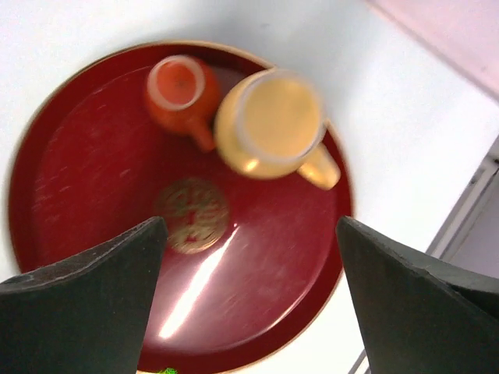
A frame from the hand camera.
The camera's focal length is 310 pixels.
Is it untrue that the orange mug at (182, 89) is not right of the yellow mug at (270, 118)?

No.

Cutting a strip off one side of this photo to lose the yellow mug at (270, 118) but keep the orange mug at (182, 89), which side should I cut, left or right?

Right.

